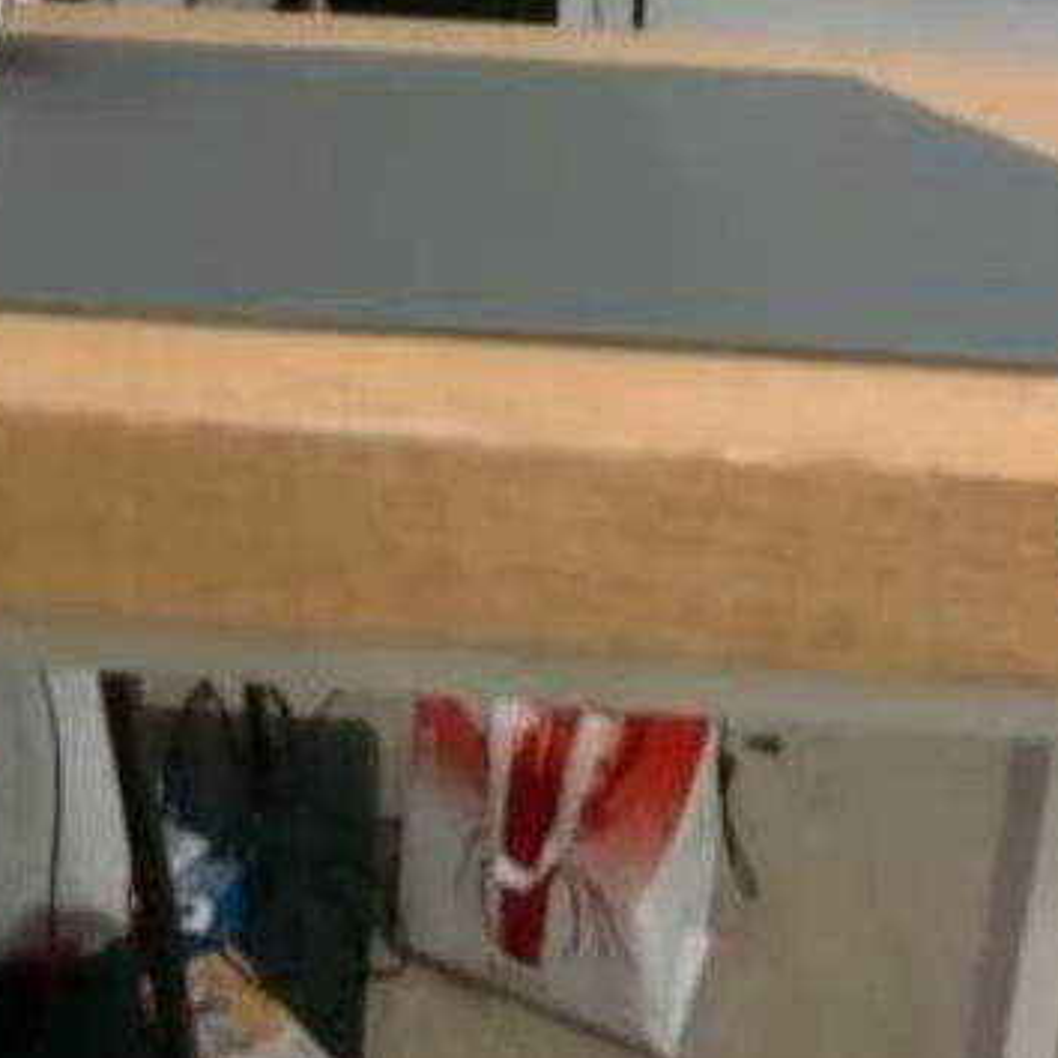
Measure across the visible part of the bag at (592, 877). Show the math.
Real size ≈ 31.0 cm
Edges: (400, 858), (712, 889)
Size in pixels = sqrt((712 - 400)^2 + (889 - 858)^2) = 314 px
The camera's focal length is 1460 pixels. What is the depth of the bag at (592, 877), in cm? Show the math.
Distance from the camera = focal length * real size / size in pixels = 1460 * 31.0 / 314 = 144.1 cm
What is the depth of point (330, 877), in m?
1.45
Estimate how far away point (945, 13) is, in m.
2.80
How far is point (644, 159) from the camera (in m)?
0.35
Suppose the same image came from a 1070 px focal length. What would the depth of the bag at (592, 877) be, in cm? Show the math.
Distance from the camera = focal length * real size / size in pixels = 1070 * 31.0 / 314 = 105.6 cm
